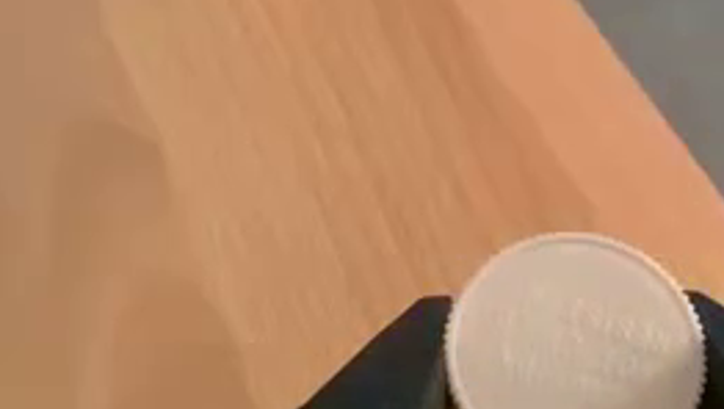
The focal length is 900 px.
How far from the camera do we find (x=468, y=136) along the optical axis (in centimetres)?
21.3

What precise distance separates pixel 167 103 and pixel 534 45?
93 mm

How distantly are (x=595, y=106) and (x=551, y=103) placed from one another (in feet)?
0.038

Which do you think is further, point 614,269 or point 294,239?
point 294,239

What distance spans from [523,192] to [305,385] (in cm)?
6.7

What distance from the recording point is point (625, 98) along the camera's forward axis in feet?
0.727

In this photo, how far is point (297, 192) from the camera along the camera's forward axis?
20.3 centimetres

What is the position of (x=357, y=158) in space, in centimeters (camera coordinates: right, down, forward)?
(0.0, -1.1, 20.8)

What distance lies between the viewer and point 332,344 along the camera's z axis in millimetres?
184

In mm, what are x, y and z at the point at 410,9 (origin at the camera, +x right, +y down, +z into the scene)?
(13, -51, 234)

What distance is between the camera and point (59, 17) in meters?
0.227

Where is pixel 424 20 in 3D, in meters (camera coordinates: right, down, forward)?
(0.017, -0.048, 0.233)

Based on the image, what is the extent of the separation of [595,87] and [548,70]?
0.013m

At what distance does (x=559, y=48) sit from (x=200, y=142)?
0.310ft

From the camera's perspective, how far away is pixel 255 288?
0.190 m

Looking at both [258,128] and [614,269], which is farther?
[258,128]

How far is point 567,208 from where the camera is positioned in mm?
203

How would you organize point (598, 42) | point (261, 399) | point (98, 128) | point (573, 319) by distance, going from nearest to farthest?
1. point (573, 319)
2. point (261, 399)
3. point (98, 128)
4. point (598, 42)

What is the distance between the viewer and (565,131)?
0.215 meters

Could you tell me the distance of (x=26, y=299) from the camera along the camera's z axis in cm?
18.7

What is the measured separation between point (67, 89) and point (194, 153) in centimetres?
3.4

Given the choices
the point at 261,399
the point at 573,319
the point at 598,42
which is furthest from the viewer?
the point at 598,42

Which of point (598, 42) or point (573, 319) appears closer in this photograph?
point (573, 319)
